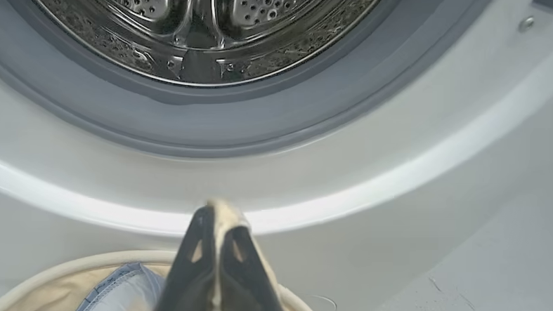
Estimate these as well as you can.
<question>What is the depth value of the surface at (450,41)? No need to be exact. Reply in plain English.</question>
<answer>Around 220 mm.</answer>
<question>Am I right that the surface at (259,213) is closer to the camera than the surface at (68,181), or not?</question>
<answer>No</answer>
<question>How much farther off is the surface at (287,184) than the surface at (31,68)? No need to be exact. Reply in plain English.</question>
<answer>My estimate is 104 mm.</answer>
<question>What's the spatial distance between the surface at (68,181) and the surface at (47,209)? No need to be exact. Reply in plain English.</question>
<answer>29 mm or so.</answer>
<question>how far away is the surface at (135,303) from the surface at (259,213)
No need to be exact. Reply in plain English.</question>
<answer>Estimated: 135 mm.</answer>
